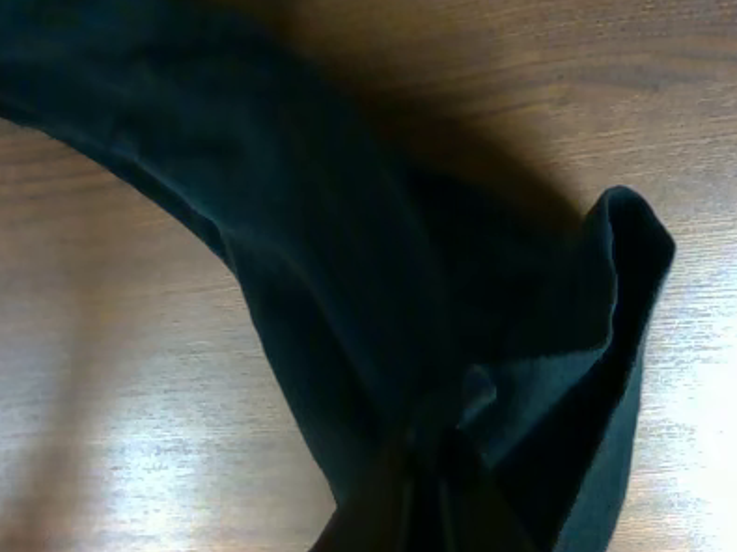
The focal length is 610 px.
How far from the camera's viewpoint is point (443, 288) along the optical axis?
310 mm

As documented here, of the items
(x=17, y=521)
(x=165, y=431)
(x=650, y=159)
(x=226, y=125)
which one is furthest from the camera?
(x=17, y=521)

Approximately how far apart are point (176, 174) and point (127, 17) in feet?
0.262

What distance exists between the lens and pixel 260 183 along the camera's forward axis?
0.316 m

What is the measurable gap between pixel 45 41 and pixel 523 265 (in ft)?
0.899

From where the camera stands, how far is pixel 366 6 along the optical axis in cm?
30.6

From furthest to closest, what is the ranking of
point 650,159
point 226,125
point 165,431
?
point 165,431 > point 226,125 > point 650,159

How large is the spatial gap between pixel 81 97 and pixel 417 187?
18.5 cm

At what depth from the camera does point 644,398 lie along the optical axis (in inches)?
13.19

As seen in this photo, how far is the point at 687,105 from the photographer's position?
283 millimetres

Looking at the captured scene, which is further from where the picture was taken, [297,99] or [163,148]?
[163,148]

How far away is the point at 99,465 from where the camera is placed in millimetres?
448

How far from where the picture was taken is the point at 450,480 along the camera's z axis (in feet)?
0.258

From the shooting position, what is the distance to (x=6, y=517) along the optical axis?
48.8cm

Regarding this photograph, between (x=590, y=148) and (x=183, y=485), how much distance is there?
35.1 centimetres

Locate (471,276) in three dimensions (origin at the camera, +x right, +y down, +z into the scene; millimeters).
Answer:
(55, 1, 316)

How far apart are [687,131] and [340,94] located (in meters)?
0.176

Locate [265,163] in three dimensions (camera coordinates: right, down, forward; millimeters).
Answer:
(-51, -57, 314)

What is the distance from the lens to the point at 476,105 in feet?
1.008

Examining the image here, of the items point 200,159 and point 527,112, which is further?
point 200,159

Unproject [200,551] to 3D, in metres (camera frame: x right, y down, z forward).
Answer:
(-0.124, 0.205, 0.455)

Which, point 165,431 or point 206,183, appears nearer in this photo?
point 206,183

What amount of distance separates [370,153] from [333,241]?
0.049 metres
